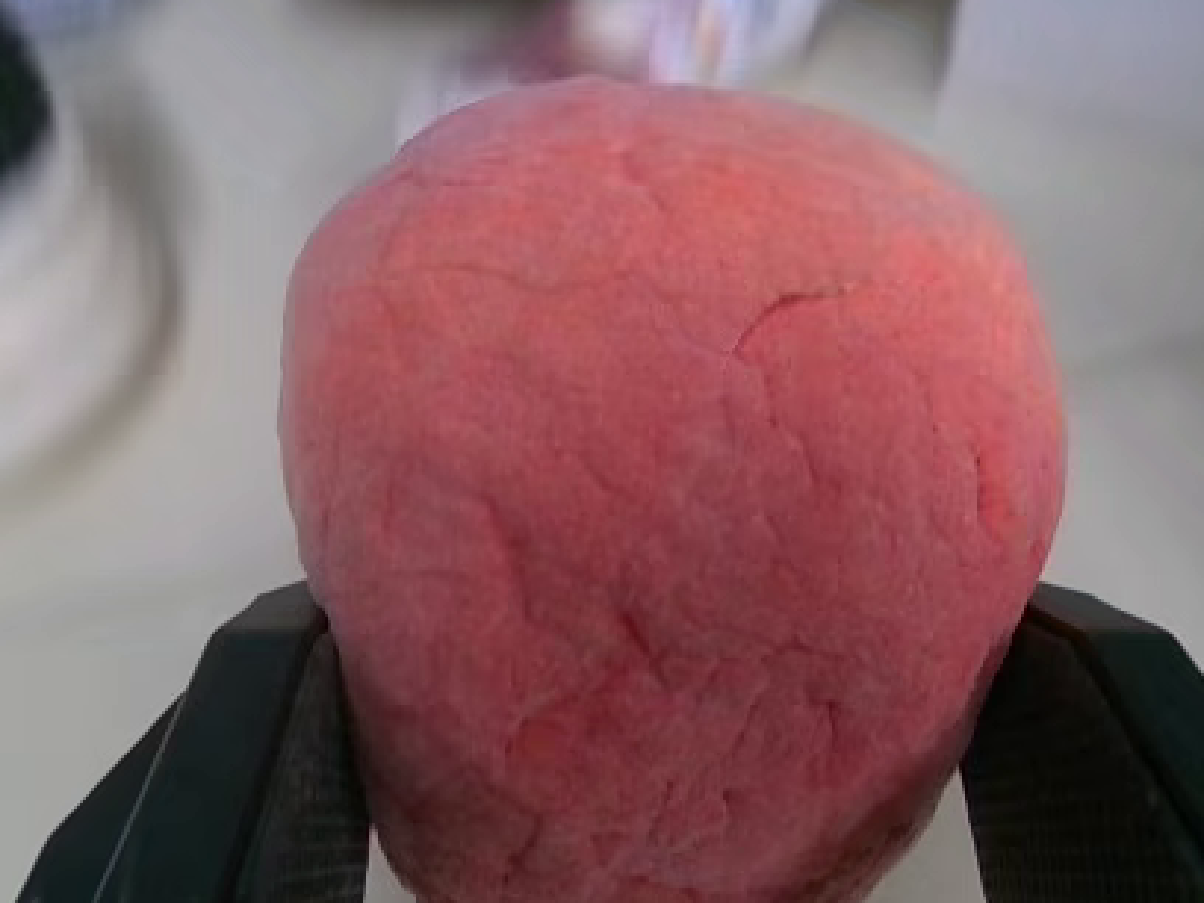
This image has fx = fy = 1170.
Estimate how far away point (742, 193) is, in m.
0.075
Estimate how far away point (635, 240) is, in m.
0.074
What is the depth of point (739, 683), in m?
0.074
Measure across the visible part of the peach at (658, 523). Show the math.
True size ≈ 5.2 cm
Endpoints: (329, 615), (1063, 411)
Size in the image = √((1063 - 329)² + (615 - 411)²) = 762 px
